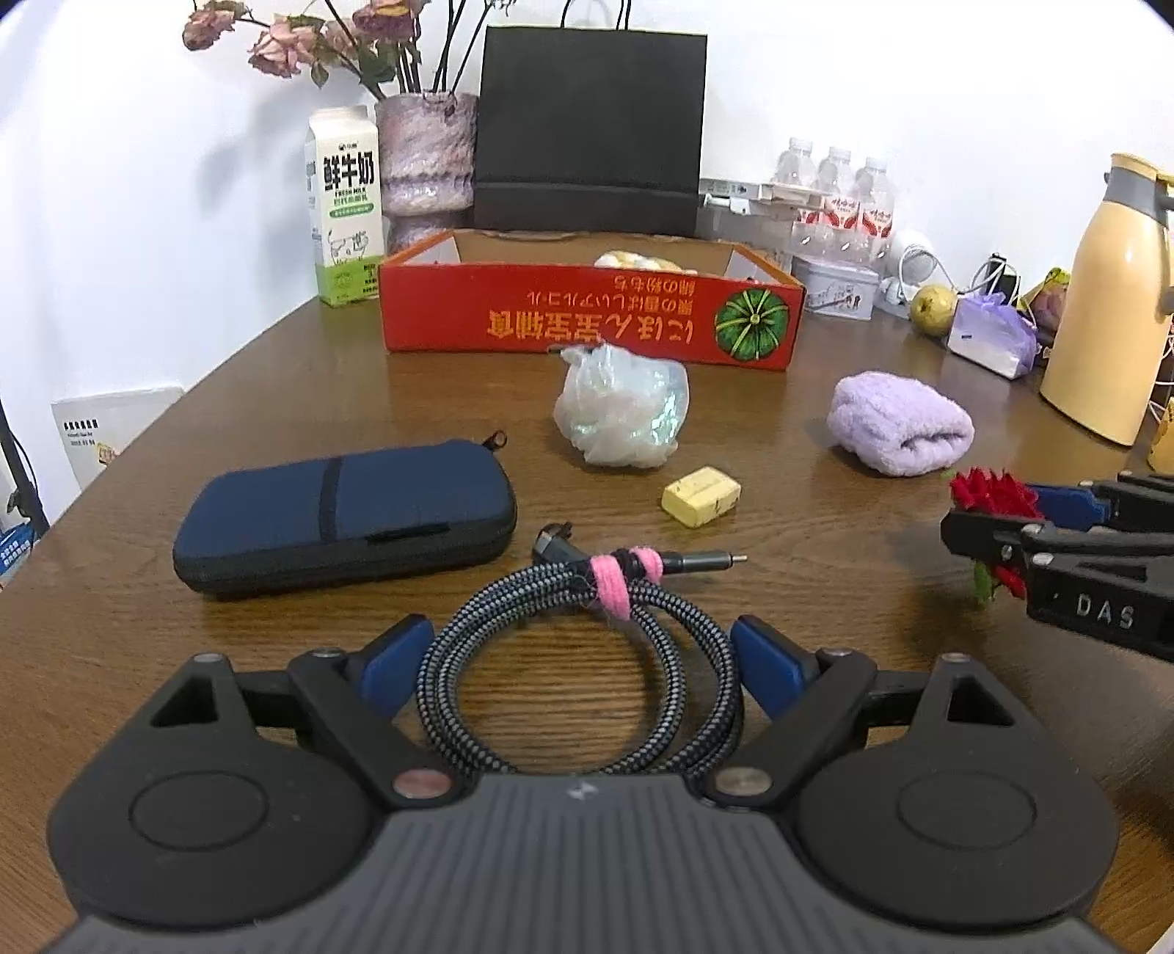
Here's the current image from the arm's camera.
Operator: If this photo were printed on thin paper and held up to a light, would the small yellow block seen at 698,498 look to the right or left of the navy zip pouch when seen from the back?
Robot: left
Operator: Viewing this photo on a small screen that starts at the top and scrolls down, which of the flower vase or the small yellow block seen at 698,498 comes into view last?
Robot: the small yellow block
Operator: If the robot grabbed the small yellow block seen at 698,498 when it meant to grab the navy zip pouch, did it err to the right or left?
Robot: right
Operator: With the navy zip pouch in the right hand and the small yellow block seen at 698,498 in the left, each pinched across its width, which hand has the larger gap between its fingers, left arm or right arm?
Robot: right arm
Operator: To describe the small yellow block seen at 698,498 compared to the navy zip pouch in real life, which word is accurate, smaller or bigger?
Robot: smaller
